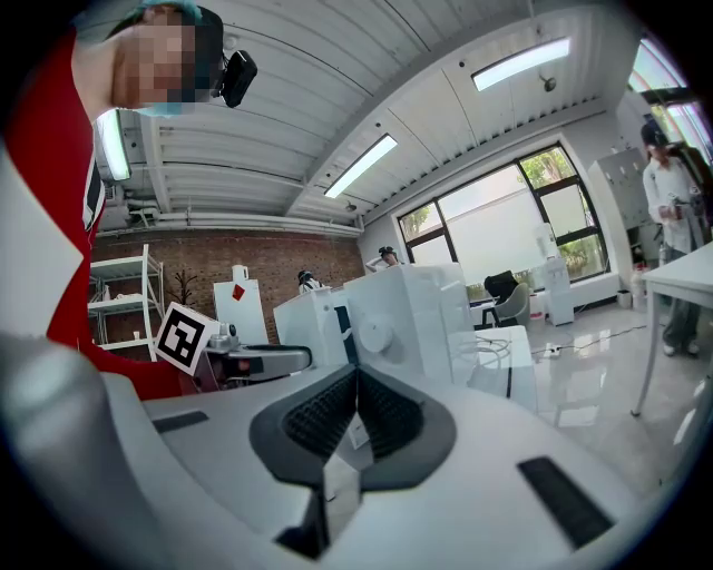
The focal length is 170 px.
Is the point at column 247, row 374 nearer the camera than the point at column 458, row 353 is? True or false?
True

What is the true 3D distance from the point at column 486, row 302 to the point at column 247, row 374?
Just about 3.20 metres.

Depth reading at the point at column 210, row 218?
That's 1.70 metres.

